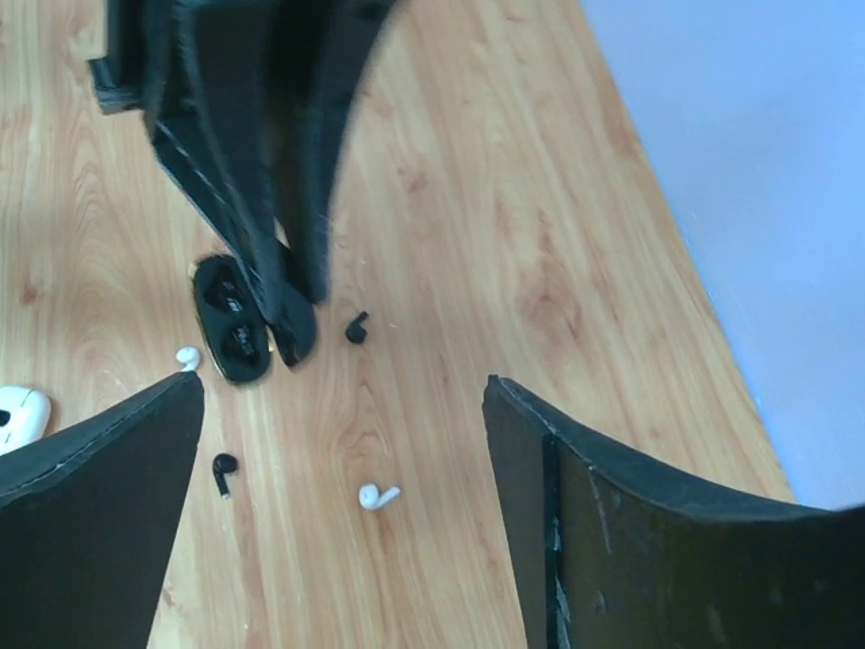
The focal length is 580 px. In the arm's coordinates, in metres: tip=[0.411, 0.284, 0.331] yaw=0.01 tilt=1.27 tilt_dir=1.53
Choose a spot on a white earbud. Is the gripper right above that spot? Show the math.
White earbud: at (373, 499)
Going straight down, the gripper lands at: (310, 501)
Gap right in the image ≈ 0.047 m
Gap up in the image ≈ 0.001 m
Image right, in the arm's axes = (cos(yaw), sin(yaw)) = (cos(0.01), sin(0.01)) = (1.000, 0.010)
Image up, in the arm's axes = (-sin(yaw), cos(yaw)) = (-0.010, 1.000)
Move = gap right × image right + gap up × image up = 0.047 × (1.000, 0.010) + 0.001 × (-0.010, 1.000) = (0.047, 0.001) m
Target = tip + move = (0.411, 0.284) + (0.047, 0.001) = (0.458, 0.285) m
Length of the move = √(0.047² + 0.001²) = 0.047 m
Lined up (within 0.02 m)? 0.047 ≥ 0.02, so no
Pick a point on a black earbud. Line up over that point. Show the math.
Black earbud: at (226, 463)
Going straight down, the gripper lands at: (310, 501)
Gap right in the image ≈ -0.064 m
Gap up in the image ≈ 0.027 m
Image right, in the arm's axes = (cos(yaw), sin(yaw)) = (cos(0.01), sin(0.01)) = (1.000, 0.010)
Image up, in the arm's axes = (-sin(yaw), cos(yaw)) = (-0.010, 1.000)
Move = gap right × image right + gap up × image up = -0.064 × (1.000, 0.010) + 0.027 × (-0.010, 1.000) = (-0.064, 0.026) m
Target = tip + move = (0.411, 0.284) + (-0.064, 0.026) = (0.347, 0.310) m
Length of the move = √((-0.064)² + 0.026²) = 0.069 m
Lined up before moving (within 0.02 m)? 0.069 ≥ 0.02, so no
